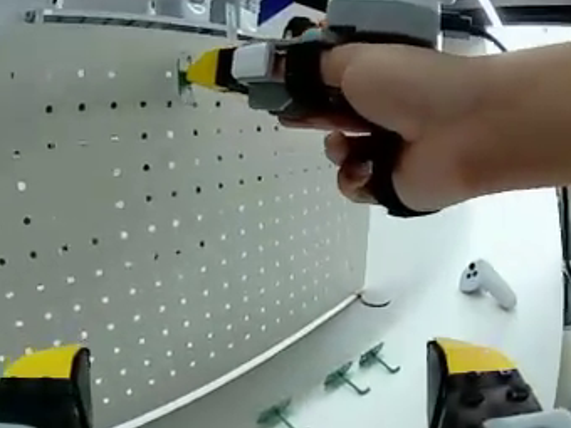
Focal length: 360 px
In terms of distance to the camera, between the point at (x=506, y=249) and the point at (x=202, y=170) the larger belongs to the point at (x=506, y=249).
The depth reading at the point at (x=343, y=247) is 20.6 in.
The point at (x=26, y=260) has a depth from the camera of 8.1 in.
